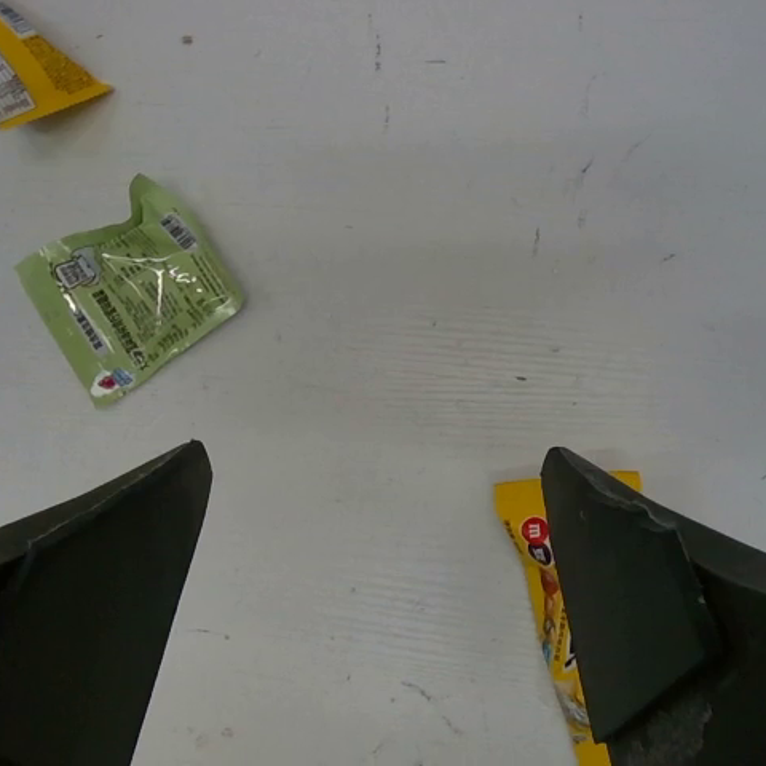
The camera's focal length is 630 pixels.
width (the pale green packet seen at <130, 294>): 10.0 centimeters.
